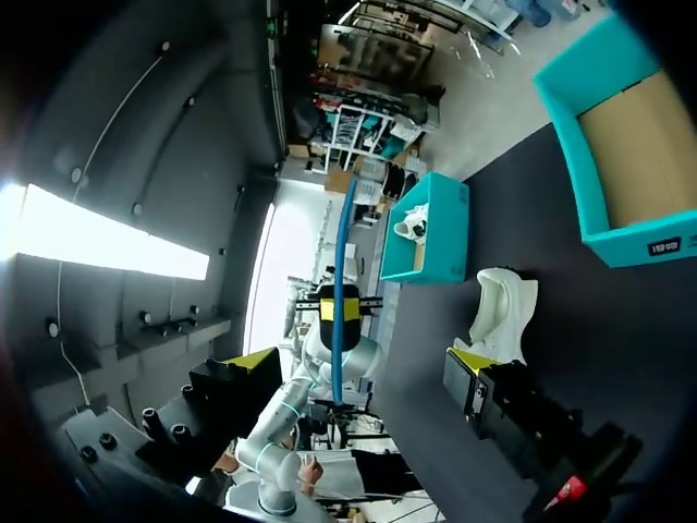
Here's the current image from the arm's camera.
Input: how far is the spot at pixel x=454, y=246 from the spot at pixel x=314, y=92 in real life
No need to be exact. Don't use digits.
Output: three hundred sixteen centimetres
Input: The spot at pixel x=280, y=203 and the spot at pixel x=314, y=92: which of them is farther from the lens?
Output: the spot at pixel x=280, y=203
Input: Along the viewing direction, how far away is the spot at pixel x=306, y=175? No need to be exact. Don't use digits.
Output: four hundred eighty-seven centimetres
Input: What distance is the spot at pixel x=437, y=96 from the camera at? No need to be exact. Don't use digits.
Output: two hundred sixty-six centimetres
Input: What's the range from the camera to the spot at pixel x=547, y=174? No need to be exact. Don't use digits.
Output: thirty-two centimetres
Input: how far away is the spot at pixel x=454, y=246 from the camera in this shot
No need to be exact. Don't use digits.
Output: fifty-nine centimetres
